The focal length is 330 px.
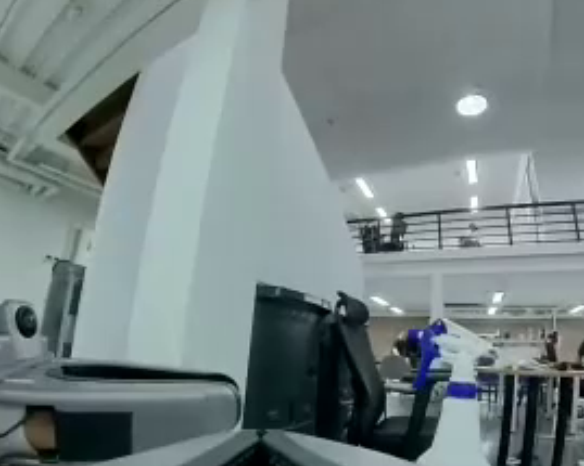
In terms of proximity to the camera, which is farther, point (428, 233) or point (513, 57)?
point (428, 233)

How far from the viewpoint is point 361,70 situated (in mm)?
5389

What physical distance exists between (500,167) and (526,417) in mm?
6251

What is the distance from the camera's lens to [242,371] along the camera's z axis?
75.3cm

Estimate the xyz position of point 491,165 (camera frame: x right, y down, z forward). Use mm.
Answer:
(4253, -1525, 6529)

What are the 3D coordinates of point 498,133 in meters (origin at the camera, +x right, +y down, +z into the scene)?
(4.064, -2.062, 5.965)

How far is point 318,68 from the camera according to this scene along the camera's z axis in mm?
5492

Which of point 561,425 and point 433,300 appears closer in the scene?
point 561,425

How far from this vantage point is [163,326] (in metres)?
0.644

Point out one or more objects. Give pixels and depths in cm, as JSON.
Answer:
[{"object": "bottle", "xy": [461, 389], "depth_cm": 29.4}]

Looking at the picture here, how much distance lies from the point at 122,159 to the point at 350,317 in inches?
54.96

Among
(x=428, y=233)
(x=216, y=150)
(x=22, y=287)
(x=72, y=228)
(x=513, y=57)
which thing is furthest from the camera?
(x=428, y=233)

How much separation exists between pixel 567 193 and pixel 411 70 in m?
3.607

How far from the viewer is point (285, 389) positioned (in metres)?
1.119

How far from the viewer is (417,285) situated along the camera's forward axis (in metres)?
5.845

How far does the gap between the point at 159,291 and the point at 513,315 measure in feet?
21.555

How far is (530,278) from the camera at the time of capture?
4.980 meters

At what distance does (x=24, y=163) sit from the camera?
274.7cm
